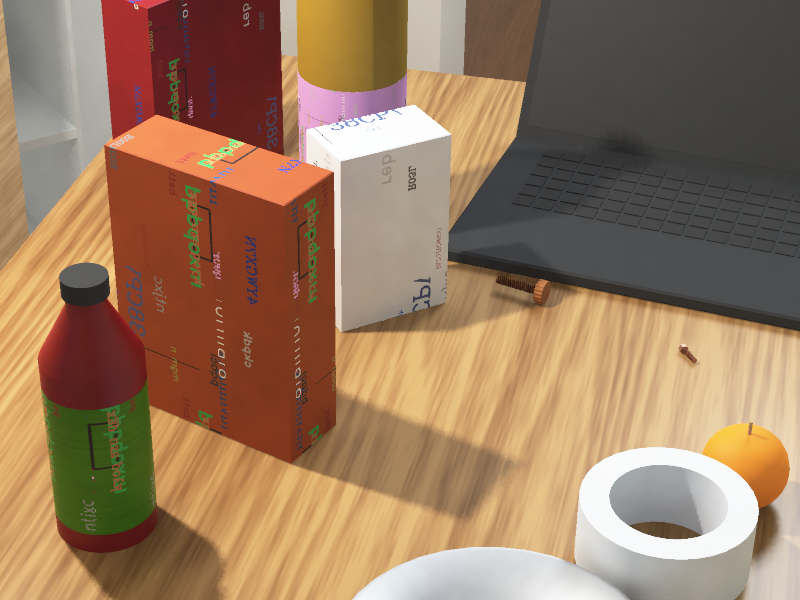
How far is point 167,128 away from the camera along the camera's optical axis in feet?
4.03

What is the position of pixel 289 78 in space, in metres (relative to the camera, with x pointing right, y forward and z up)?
(-0.110, 1.782, 0.221)

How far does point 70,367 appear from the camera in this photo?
1097 millimetres

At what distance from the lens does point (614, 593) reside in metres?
1.11

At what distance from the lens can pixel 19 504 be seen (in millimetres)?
1210

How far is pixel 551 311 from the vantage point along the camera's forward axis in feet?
4.67

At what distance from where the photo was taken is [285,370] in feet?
3.97

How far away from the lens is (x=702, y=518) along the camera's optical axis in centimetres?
118.4

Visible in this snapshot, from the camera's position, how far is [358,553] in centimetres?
117.1

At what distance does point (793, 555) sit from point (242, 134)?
0.65m

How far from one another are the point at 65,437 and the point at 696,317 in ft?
1.77

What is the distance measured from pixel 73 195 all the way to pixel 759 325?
0.60m

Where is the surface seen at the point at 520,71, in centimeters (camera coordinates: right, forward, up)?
(21.8, 323.1, 41.3)

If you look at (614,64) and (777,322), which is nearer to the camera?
(777,322)

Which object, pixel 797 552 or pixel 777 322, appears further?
pixel 777 322

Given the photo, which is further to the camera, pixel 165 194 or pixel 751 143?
pixel 751 143

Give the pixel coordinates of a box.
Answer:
[387,212]

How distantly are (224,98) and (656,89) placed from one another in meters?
0.39
